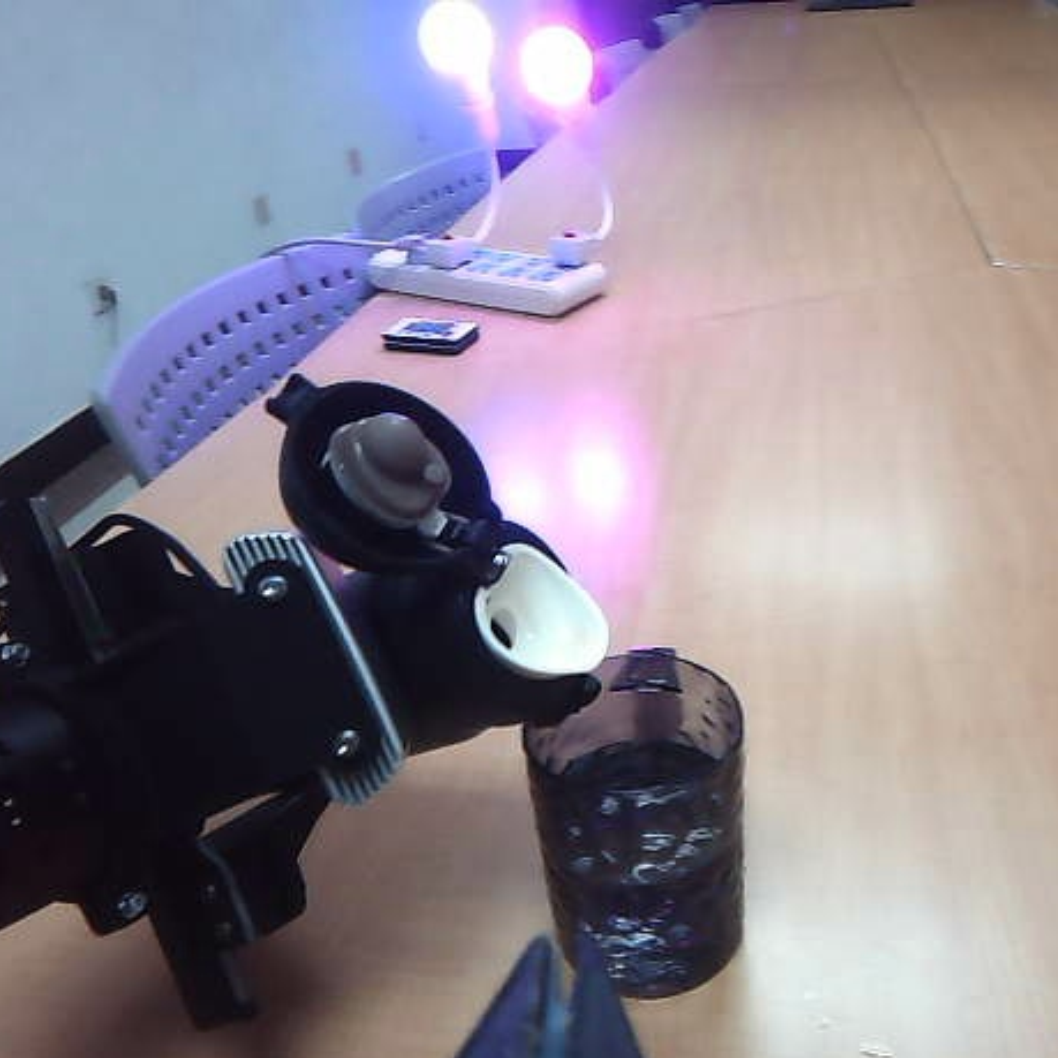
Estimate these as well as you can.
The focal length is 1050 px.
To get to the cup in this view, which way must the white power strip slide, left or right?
right
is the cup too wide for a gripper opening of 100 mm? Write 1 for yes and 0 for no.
0
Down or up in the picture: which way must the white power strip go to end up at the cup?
down
